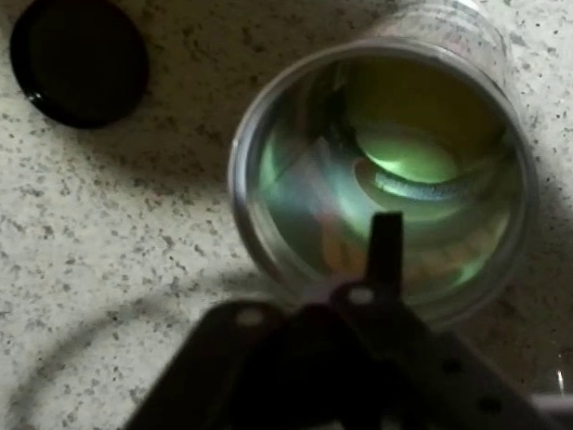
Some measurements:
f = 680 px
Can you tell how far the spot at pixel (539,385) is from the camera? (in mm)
416 mm

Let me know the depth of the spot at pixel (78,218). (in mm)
454 mm

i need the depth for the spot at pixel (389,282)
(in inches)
5.1 in

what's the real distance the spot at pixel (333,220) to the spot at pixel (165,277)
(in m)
0.264 m

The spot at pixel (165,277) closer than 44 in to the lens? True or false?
true

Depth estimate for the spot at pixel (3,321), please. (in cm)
49.8 cm

